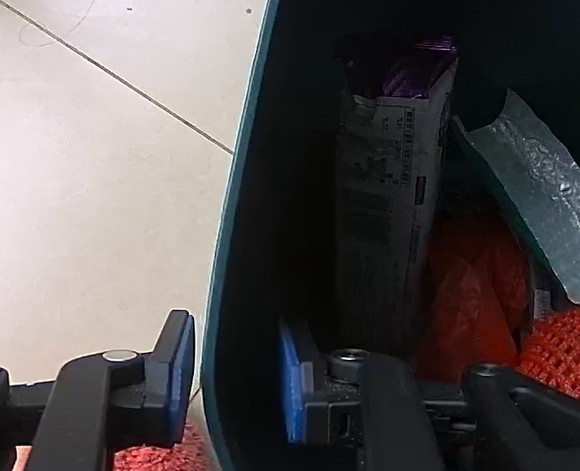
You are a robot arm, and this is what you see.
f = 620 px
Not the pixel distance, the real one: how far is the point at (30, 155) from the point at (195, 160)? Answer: 119mm
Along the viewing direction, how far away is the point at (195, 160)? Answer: 422mm
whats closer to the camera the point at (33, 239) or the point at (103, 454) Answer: the point at (103, 454)
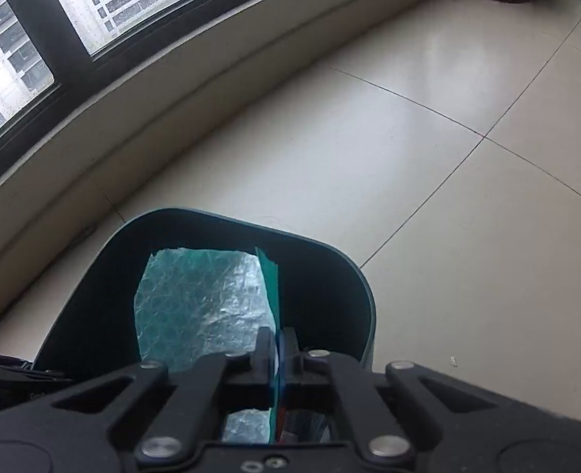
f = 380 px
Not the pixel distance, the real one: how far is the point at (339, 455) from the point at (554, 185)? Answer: 667mm
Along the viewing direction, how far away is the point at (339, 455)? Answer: 56mm
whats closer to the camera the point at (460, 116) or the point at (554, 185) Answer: the point at (554, 185)
